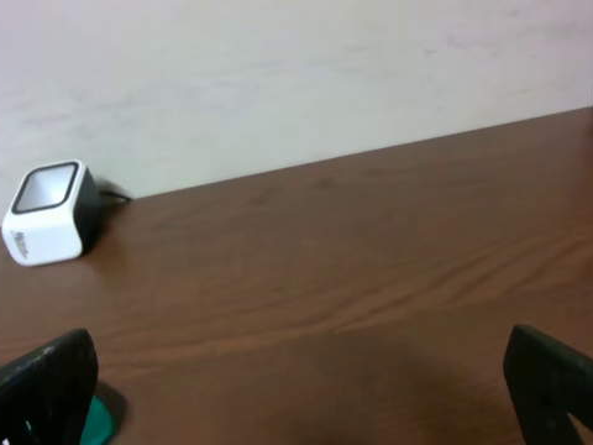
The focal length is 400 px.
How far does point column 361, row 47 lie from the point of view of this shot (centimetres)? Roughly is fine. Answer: Maybe 53 cm.
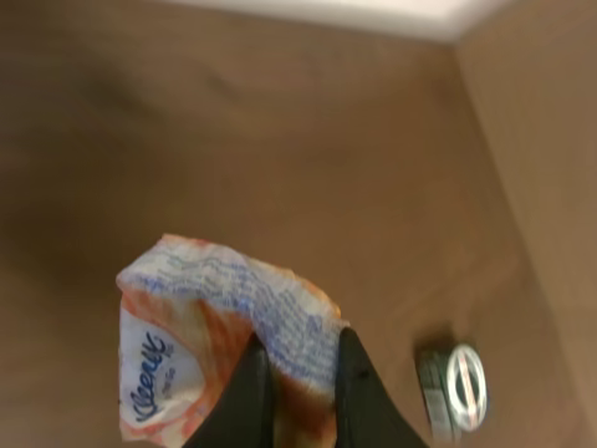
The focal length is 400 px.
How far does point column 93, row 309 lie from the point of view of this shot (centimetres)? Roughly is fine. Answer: Maybe 23 cm.
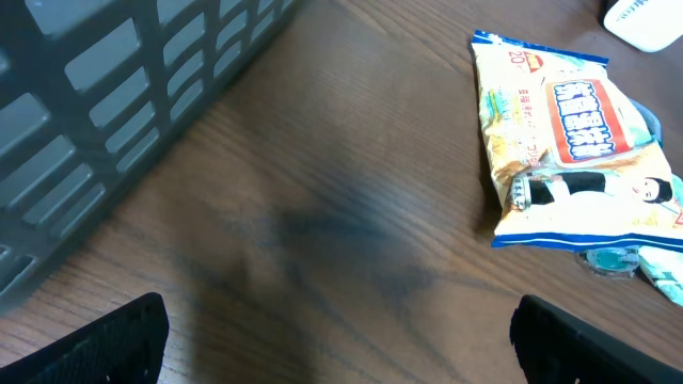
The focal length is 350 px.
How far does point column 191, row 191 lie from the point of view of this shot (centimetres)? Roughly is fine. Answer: Maybe 21 cm.
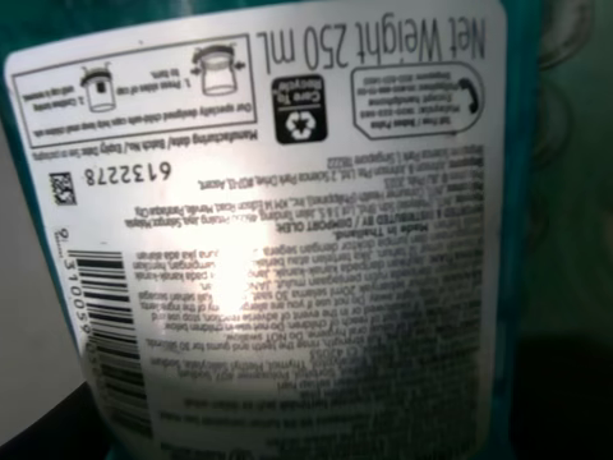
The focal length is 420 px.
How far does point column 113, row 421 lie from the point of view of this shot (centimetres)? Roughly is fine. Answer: Maybe 6 cm.
